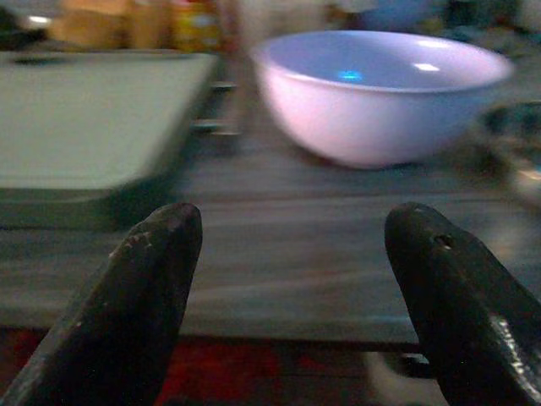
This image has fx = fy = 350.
In this picture, how far from the camera is the lilac bowl at <380, 93> (millimetres)? A rough figure will do. Just the number.
169

Report the depth value at pixel <172, 115>. Measure in millimetres. A rough figure will do. Just the number.
250

Tell me the distance from the viewpoint to pixel <453, 293>. Measure in millimetres. A rough figure will do. Just the number.
65

How do pixel <420, 118> and pixel <159, 376> compare, which is closer to the camera?
pixel <159, 376>

Kindly provide the distance between the lilac bowl at <380, 93> and pixel <172, 115>. Measure in millimetres. A rough figure will do. Just the number.
150

